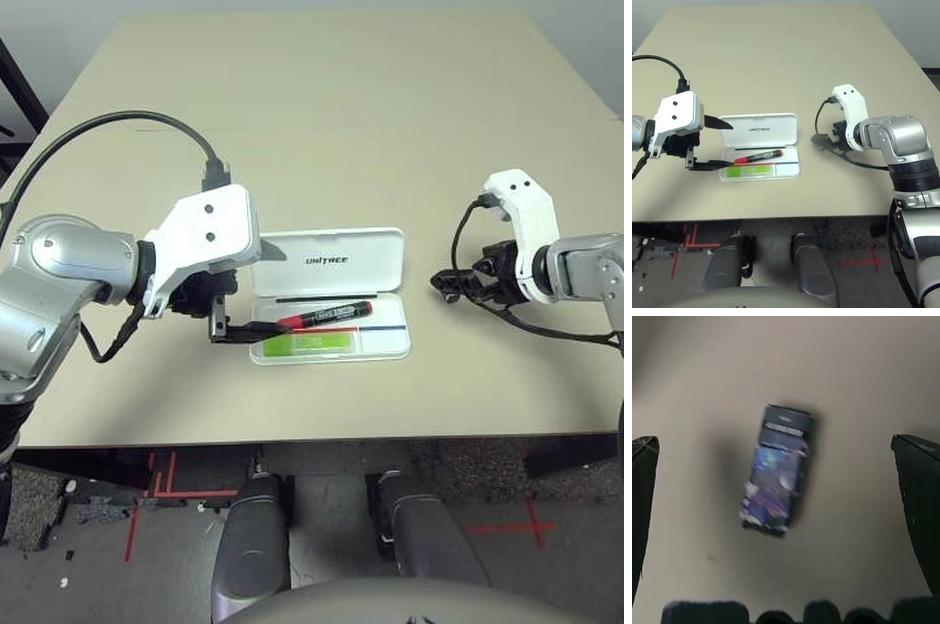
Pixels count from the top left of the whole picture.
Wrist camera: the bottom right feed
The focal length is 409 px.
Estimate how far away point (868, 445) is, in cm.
14.5
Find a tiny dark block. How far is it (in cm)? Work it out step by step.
Location: (779, 470)
Opposite edges: (764, 533), (795, 408)
Span in pixels = √((795 − 764)² + (533 − 408)²) = 129 px
Actual span ≈ 4.3 cm
Distance from the camera = focal length × actual span / span in pixels = 409 × 4.3 / 129 = 13.6 cm
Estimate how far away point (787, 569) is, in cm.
14.4
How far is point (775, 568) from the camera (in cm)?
14.5
